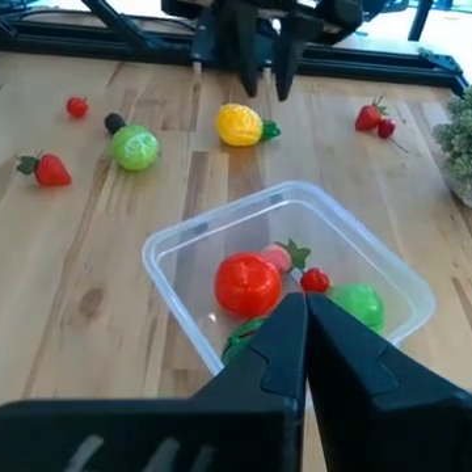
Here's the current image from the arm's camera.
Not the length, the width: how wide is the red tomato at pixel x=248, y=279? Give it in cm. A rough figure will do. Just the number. 5
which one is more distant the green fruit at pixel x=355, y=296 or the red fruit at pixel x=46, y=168 red fruit
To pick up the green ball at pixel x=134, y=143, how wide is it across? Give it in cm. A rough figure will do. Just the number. 5
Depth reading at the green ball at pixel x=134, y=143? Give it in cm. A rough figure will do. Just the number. 45
